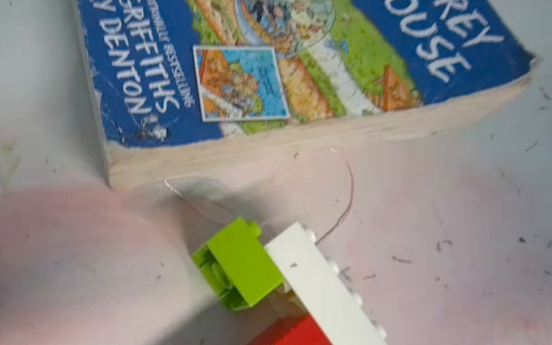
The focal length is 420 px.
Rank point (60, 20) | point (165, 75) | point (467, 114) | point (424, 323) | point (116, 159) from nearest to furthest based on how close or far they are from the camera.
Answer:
point (116, 159), point (165, 75), point (60, 20), point (424, 323), point (467, 114)

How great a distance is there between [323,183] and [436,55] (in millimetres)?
72

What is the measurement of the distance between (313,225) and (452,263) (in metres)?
0.075

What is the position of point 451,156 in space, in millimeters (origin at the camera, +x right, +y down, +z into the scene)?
(89, -5, 269)

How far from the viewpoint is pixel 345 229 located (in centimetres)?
23.3

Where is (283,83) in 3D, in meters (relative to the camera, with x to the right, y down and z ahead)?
(0.001, -0.036, 0.206)

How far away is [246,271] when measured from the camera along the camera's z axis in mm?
178

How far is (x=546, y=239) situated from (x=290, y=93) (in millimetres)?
165

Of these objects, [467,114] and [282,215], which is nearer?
[282,215]

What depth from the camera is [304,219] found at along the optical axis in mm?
226

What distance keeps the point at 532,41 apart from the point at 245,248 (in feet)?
0.738

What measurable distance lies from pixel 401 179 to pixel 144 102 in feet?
0.476

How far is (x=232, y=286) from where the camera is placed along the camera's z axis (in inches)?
7.81

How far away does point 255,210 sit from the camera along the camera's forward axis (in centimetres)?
21.8

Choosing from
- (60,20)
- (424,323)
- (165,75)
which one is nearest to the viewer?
(165,75)

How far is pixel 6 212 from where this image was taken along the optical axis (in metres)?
0.171

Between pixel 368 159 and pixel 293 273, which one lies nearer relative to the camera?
pixel 293 273

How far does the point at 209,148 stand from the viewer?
18.5 centimetres

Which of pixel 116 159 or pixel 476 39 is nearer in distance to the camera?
pixel 116 159

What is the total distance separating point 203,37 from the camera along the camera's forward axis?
0.201m

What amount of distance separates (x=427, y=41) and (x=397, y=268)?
103 mm

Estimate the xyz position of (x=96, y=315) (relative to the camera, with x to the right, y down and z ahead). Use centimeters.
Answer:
(-8.1, 6.1, 17.3)

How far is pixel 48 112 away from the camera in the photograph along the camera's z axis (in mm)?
194
